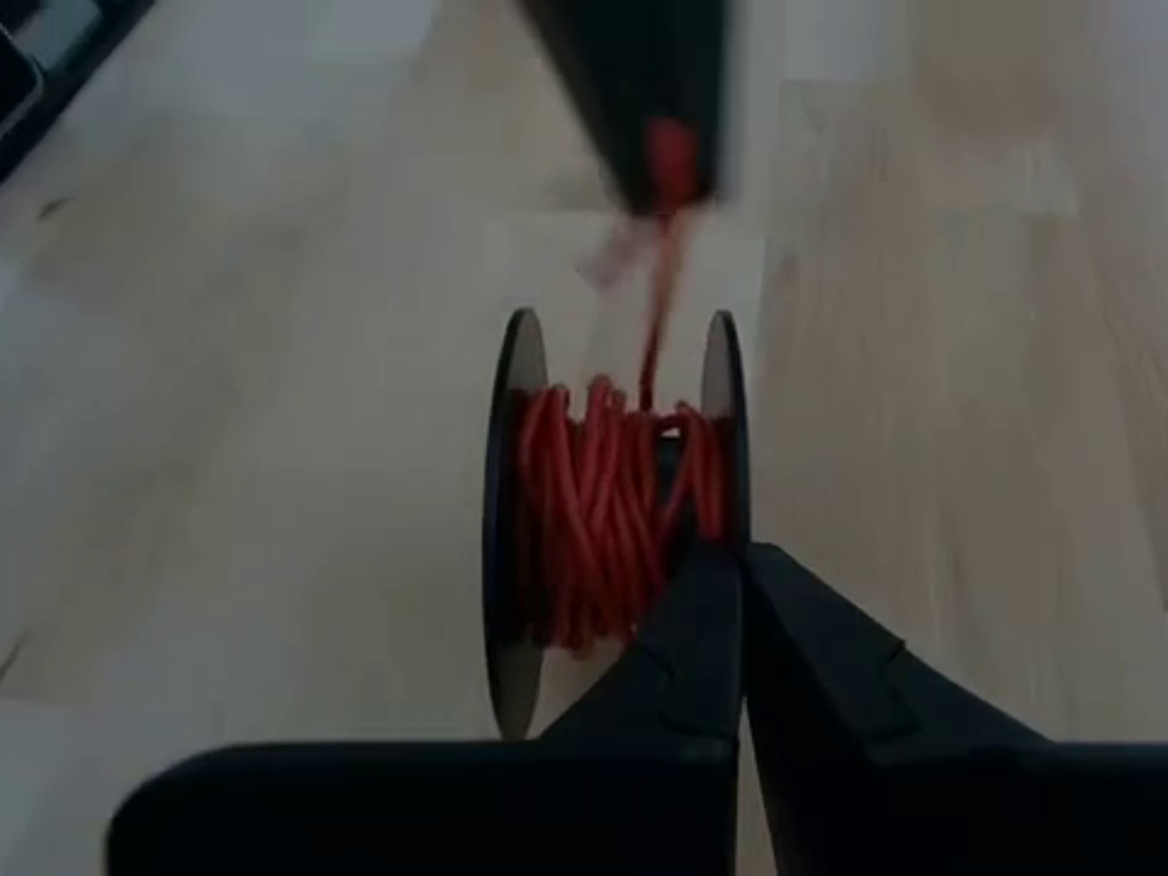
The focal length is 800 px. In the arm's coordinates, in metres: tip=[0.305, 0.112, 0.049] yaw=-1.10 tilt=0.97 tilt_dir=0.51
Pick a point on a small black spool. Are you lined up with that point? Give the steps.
Small black spool: pixel (607, 526)
Spot straight below the gripper: (736, 696)
Error right in the picture ≈ -0.018 m
Error up in the picture ≈ 0.008 m
Picture right, in the arm's axes = (cos(yaw), sin(yaw)) = (cos(-1.10), sin(-1.10)) = (0.454, -0.891)
Picture up, in the arm's axes = (-sin(yaw), cos(yaw)) = (0.891, 0.454)
Move = error right × picture right + error up × picture up = -0.018 × (0.454, -0.891) + 0.008 × (0.891, 0.454) = (-0.001, 0.020) m
Goal = tip + move = (0.305, 0.112) + (-0.001, 0.020) = (0.304, 0.132) m
Length of the move = √((-0.001)² + 0.020²) = 0.02002 m
Lined up (within 0.02 m)? 0.02002 ≥ 0.02, so no
